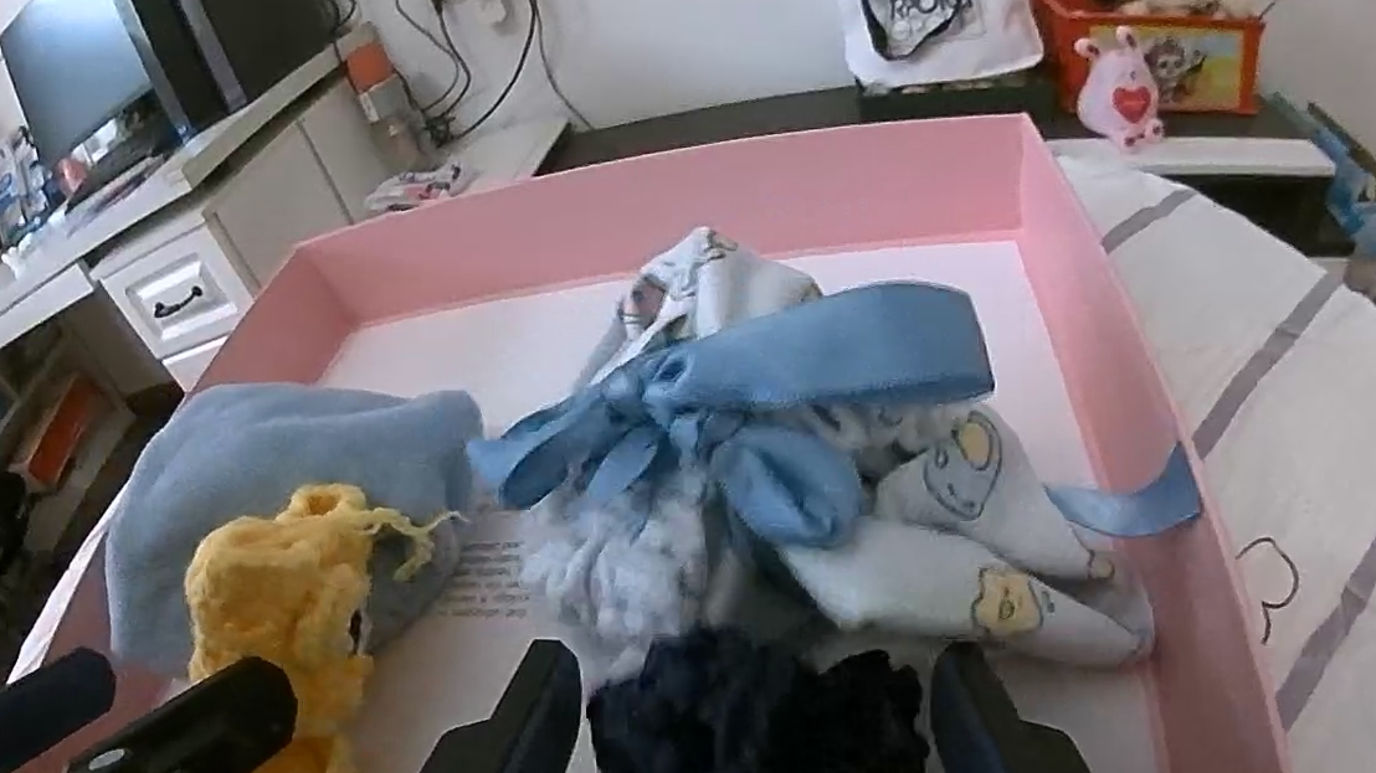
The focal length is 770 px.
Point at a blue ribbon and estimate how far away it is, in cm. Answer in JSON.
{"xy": [699, 402], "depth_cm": 12.0}
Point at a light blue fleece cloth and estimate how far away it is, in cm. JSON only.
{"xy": [237, 447], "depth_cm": 17.3}
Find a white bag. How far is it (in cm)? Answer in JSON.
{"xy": [934, 5], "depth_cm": 100.9}
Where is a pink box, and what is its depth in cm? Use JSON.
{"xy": [486, 295], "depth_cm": 31.7}
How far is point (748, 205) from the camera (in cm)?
28.0
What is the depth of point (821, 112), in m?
1.208
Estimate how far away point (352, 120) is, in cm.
123.0
